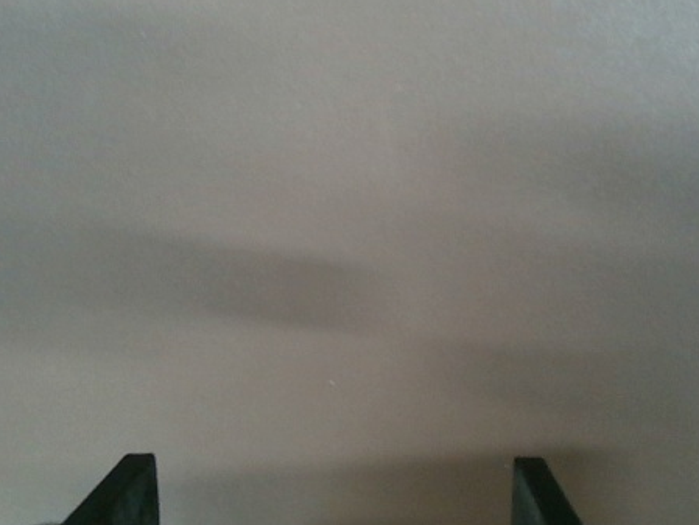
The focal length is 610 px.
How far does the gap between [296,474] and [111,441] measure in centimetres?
9.3

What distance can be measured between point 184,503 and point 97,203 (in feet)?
0.532

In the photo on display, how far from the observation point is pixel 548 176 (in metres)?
0.241

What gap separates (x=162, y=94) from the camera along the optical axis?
9.38 inches

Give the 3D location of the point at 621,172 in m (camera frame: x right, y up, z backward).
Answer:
(0.110, 0.036, -0.238)

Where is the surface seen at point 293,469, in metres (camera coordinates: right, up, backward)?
(-0.028, -0.104, -0.303)

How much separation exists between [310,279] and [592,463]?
6.58 inches

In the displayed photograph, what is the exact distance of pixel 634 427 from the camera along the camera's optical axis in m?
0.283

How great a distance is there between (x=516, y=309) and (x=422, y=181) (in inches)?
2.81

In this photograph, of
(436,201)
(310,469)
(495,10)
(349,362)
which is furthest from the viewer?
(310,469)

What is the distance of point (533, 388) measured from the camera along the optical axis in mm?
278

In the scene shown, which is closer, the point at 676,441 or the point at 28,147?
the point at 28,147

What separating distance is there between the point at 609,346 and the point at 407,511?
0.436 ft

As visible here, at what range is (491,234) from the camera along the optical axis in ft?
0.825

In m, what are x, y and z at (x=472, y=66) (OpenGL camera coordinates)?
(0.047, 0.075, -0.227)

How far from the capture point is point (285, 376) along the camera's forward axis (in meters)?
0.283

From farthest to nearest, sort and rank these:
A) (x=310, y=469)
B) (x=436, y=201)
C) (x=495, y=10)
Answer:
(x=310, y=469)
(x=436, y=201)
(x=495, y=10)

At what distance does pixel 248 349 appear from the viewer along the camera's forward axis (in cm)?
27.9

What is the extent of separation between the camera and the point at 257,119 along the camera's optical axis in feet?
0.786

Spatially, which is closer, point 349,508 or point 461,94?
point 461,94

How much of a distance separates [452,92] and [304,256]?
0.298 ft

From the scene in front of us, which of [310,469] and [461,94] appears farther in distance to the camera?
[310,469]

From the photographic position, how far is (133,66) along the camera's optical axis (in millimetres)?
235
